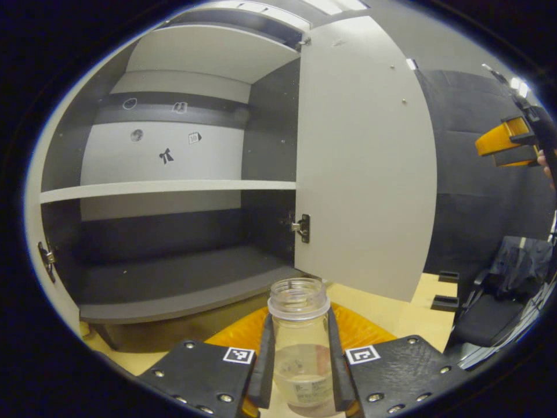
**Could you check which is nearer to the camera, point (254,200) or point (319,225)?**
point (319,225)

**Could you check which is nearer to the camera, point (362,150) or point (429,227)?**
point (429,227)

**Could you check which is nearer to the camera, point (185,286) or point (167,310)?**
point (167,310)

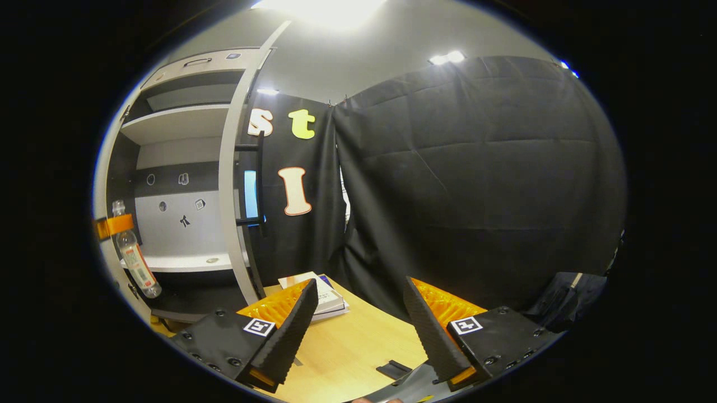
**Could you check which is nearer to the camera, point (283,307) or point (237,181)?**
point (283,307)

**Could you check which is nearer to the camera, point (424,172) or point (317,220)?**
point (424,172)

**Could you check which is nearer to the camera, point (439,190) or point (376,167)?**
point (439,190)

